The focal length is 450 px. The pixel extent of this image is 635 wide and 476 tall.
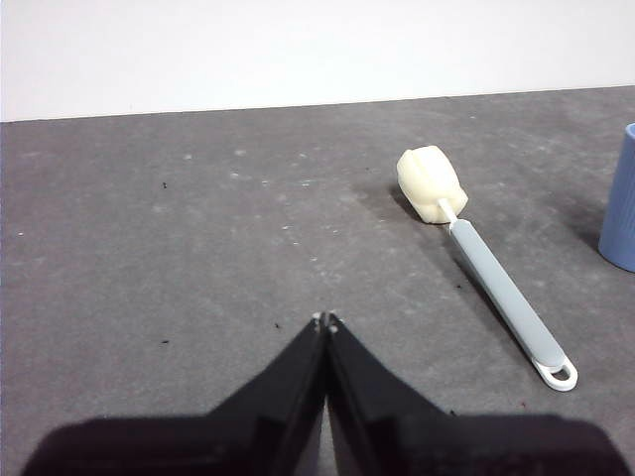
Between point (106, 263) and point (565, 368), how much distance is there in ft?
1.107

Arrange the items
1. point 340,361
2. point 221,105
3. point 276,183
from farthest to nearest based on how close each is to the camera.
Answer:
point 221,105 → point 276,183 → point 340,361

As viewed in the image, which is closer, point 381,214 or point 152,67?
point 381,214

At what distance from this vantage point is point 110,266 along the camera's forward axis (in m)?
0.360

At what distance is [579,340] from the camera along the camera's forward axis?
0.305 meters

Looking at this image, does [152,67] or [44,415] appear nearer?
[44,415]

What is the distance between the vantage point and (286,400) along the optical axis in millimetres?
84

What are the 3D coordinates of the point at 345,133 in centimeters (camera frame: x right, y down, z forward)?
(3.0, -15.4, 65.8)

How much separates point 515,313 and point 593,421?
76mm

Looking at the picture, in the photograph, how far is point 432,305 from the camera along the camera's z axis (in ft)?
1.085

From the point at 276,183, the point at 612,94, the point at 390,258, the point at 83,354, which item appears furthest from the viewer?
the point at 612,94

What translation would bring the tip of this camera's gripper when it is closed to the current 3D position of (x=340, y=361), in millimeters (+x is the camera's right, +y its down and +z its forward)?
(4, 0, -33)

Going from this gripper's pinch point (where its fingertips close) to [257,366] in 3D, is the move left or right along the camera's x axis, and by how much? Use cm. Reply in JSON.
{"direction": "left", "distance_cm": 4.1}

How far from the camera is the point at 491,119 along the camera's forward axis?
731mm

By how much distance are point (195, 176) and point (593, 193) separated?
450 millimetres

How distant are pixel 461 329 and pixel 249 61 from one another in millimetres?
566

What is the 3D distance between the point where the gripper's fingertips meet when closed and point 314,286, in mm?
214

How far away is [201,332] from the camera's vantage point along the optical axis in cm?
29.9

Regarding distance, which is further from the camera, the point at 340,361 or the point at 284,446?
the point at 340,361

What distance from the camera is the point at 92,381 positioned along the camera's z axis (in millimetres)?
263

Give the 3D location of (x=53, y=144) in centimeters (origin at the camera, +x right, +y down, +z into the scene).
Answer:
(-35.0, -12.2, 58.4)

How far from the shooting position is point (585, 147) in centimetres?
63.7

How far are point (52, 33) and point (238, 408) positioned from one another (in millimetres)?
716

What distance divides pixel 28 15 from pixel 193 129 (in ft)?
0.841

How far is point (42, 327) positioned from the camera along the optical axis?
29.9 cm

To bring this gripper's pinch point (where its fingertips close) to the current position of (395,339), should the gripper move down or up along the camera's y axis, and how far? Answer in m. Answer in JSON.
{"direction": "down", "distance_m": 0.040}

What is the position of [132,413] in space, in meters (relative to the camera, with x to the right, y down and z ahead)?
(-0.104, 0.095, 0.246)
